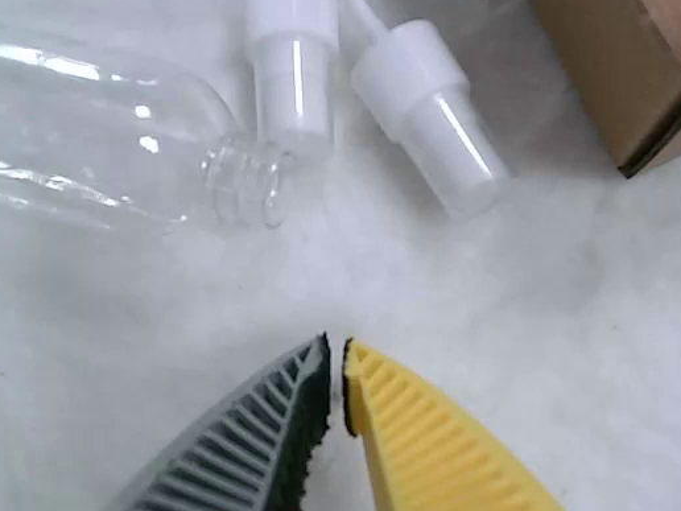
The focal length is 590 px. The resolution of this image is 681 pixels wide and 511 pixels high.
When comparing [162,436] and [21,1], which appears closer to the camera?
[162,436]

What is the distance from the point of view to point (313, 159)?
0.493 feet

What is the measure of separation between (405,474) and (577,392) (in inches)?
2.28

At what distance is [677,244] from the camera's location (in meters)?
0.13

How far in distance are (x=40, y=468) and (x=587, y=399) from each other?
0.14 metres

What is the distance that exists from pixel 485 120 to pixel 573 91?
0.85 inches

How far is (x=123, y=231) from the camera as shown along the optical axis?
161mm

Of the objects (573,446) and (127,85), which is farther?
(127,85)

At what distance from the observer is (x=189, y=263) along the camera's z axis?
0.509 feet

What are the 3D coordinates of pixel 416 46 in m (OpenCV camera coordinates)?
(0.017, -0.046, 0.133)

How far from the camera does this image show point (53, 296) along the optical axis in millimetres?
162

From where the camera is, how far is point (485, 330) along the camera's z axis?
0.14 meters

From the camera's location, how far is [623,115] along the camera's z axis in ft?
0.39

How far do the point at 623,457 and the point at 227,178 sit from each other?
115mm

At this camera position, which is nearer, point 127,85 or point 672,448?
point 672,448

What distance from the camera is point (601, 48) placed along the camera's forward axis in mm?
113

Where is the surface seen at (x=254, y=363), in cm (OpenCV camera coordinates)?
(-2.1, 2.7, 14.7)

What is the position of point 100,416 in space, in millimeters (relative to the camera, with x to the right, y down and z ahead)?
(-60, 41, 154)

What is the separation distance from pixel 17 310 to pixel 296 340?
7.7cm

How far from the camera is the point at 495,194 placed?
134 mm

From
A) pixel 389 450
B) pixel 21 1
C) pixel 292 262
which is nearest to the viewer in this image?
pixel 389 450

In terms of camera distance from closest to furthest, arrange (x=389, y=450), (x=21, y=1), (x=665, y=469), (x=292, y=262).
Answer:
1. (x=389, y=450)
2. (x=665, y=469)
3. (x=292, y=262)
4. (x=21, y=1)

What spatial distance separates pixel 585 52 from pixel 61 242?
0.453 ft
